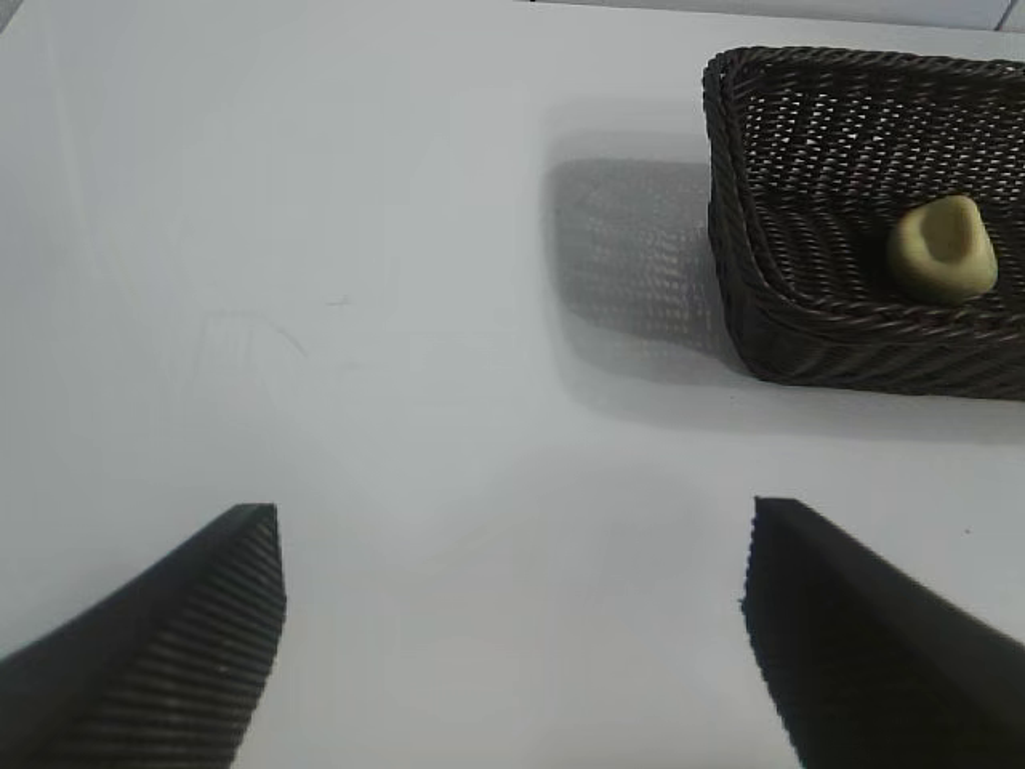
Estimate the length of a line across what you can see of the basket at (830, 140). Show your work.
True span ≈ 19.3 cm
Edges: (864, 52), (864, 388)
Span in pixels = 388 - 52 = 336 px
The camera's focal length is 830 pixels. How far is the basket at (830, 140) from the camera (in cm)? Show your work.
Distance = focal length · true span / span in pixels = 830 · 19.3 / 336 = 47.7 cm
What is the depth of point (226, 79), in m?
0.57
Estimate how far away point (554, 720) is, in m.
0.33
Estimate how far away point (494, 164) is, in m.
0.54
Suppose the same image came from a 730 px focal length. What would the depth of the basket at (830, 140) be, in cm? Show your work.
Distance = focal length · true span / span in pixels = 730 · 19.3 / 336 = 41.9 cm
